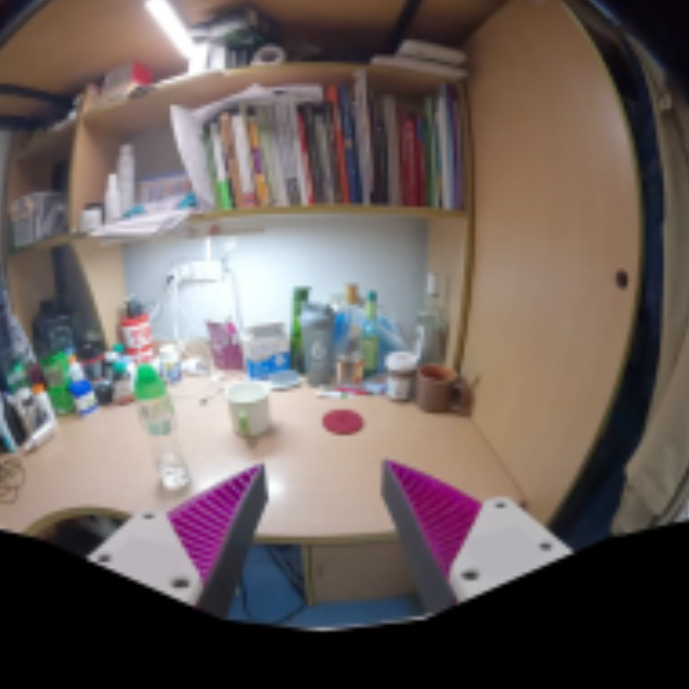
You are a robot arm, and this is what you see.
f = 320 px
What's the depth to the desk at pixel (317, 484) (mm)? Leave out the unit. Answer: 518
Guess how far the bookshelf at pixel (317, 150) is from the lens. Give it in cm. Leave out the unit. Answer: 61
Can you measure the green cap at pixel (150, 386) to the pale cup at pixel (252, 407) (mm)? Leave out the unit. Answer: 229
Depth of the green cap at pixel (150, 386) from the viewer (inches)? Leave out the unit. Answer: 16
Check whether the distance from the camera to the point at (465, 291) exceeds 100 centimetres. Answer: No.
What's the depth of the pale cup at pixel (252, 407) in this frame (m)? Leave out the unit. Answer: 0.60
